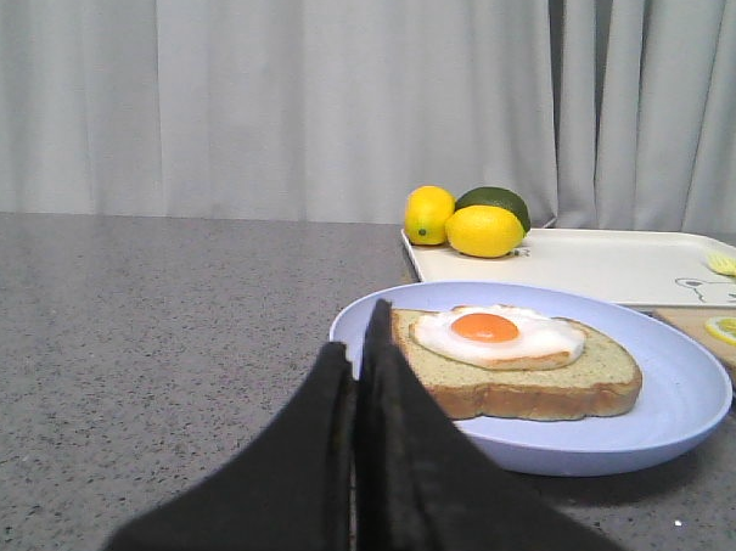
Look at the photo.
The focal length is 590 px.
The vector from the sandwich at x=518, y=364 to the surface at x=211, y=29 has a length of 22.8 inches.
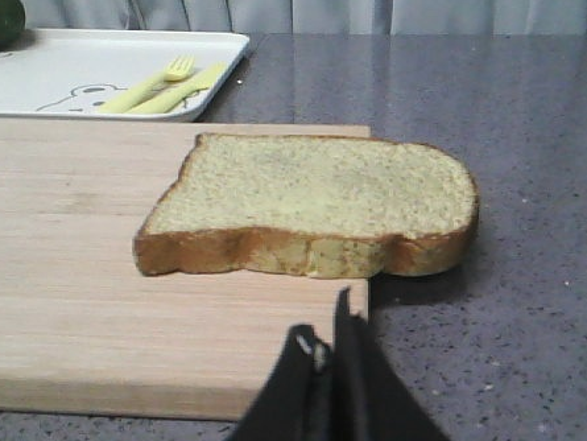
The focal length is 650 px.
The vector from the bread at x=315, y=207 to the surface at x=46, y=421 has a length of 5.1 inches.
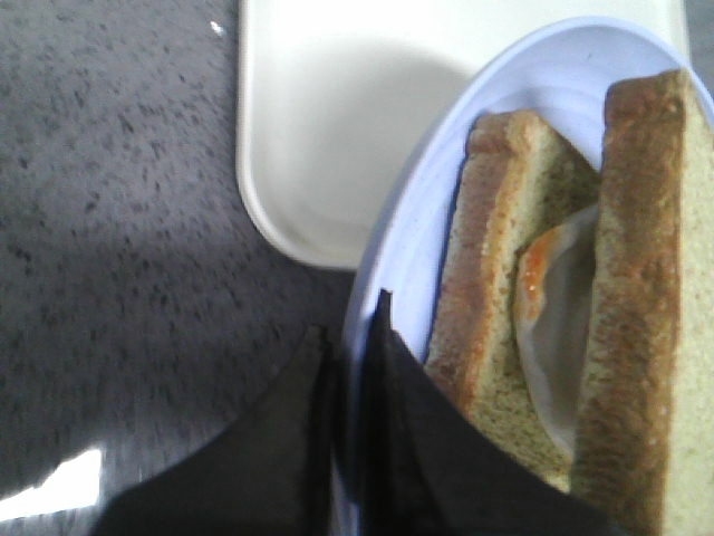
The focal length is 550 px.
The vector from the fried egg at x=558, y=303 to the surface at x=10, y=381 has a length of 6.2 inches.
